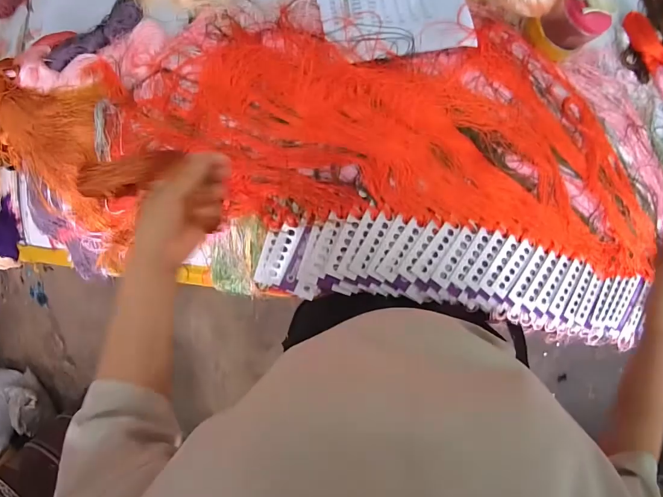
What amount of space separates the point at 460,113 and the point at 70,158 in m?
0.633

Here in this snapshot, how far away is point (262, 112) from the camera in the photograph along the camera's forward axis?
21.41 inches

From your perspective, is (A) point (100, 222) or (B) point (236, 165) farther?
(A) point (100, 222)

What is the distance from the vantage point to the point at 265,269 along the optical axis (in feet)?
1.898

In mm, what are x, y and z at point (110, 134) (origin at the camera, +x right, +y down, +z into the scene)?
(-374, -210, 539)

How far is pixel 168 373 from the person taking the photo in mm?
382

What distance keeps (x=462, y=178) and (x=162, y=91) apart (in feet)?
1.624

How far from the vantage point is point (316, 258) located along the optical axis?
55.1cm

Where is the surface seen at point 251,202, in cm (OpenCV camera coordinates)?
(-12.5, -7.4, 57.7)

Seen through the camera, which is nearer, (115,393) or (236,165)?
(115,393)

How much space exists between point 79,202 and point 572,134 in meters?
0.845

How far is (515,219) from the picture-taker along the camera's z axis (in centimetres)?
50.8

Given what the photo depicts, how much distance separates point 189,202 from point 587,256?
22.63 inches

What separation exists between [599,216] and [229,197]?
0.606m

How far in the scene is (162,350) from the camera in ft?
1.212

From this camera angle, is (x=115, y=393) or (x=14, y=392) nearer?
(x=115, y=393)

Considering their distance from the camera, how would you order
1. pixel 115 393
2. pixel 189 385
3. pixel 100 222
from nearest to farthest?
pixel 115 393 < pixel 100 222 < pixel 189 385

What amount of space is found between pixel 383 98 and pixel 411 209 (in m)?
0.165

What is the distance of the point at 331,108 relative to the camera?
51.4 centimetres

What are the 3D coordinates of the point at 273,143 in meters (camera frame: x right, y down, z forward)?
(-0.087, -0.164, 0.556)

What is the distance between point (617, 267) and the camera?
0.487m

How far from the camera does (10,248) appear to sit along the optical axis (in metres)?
0.765

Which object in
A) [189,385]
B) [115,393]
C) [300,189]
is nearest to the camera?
[115,393]
